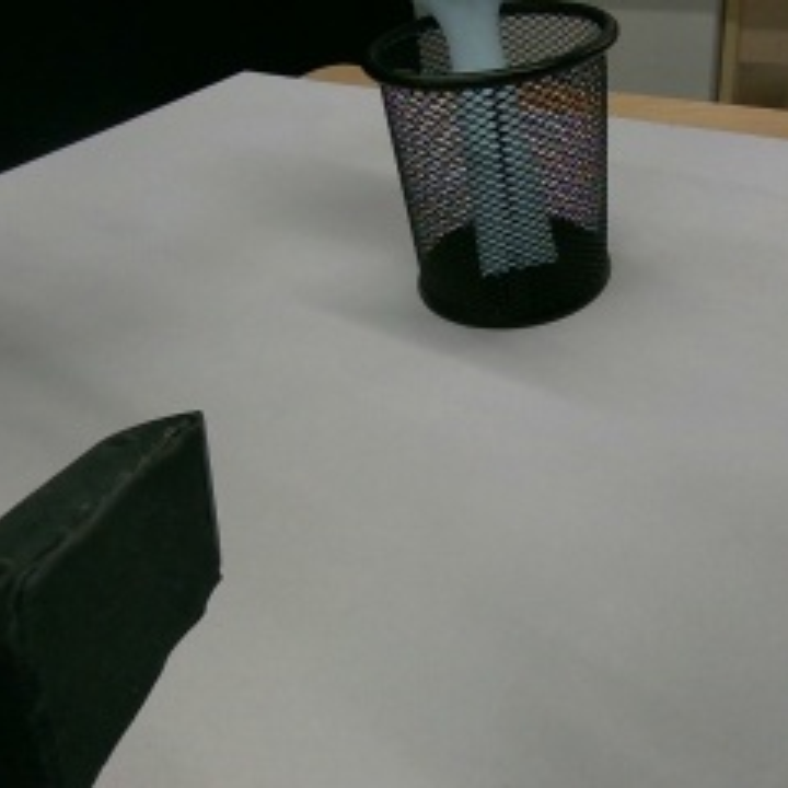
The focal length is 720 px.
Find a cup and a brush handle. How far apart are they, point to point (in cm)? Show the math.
Cup: pixel (507, 155), depth ≈ 23.7 cm
Brush handle: pixel (500, 211), depth ≈ 25.1 cm
Offset in the image plane ≈ 1.5 cm
Depth offset = 25.1 − 23.7 = 1.4 cm
Straight-line distance = √(offset in the image plane² + depth offset²) = √(1.5² + 1.4²) = 2.1 cm
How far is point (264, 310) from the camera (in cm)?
31.7
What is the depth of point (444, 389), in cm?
25.9
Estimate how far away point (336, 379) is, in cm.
27.1
